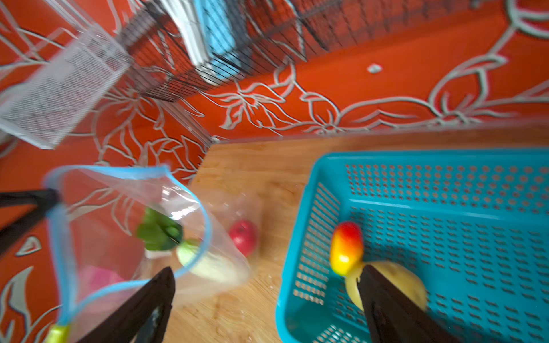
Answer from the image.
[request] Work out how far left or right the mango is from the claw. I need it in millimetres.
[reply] Roughly 126 millimeters to the right.
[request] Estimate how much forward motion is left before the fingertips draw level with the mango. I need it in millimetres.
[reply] It's 151 millimeters.
